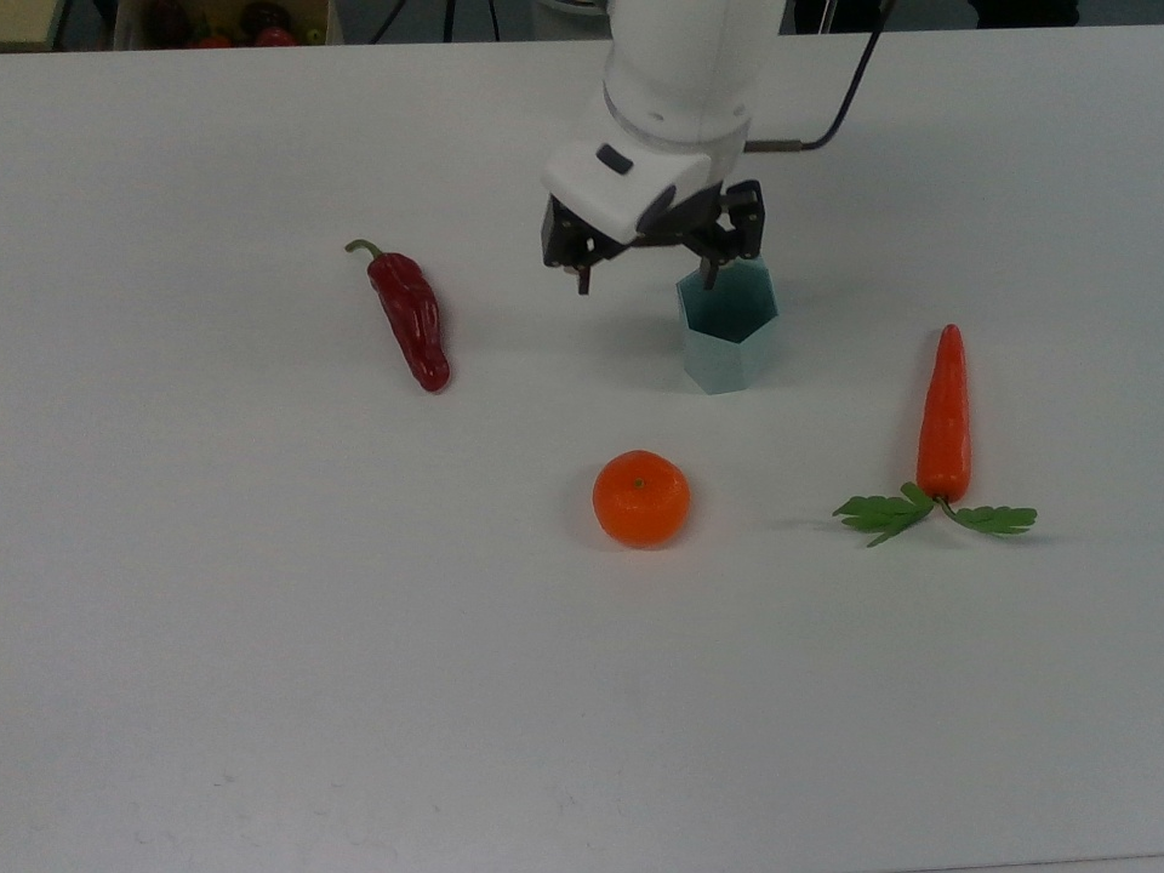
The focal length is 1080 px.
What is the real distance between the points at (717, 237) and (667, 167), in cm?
17.7
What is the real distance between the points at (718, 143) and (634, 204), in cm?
5.9
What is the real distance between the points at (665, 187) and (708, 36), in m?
0.098
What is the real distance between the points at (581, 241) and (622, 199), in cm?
16.4
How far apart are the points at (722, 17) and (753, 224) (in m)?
0.229
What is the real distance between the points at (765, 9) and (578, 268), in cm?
27.4
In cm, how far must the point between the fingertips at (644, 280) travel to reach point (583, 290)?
4.8
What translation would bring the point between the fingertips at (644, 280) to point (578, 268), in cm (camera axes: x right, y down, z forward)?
-4.4, -0.1, -5.2
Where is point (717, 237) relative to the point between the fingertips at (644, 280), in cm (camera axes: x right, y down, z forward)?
5.3, -2.6, -3.5
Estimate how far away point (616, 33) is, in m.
0.555
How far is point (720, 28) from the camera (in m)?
0.518
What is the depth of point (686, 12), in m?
0.511
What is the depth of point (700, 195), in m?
0.658
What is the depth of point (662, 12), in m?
0.515
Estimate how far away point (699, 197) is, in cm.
66.0
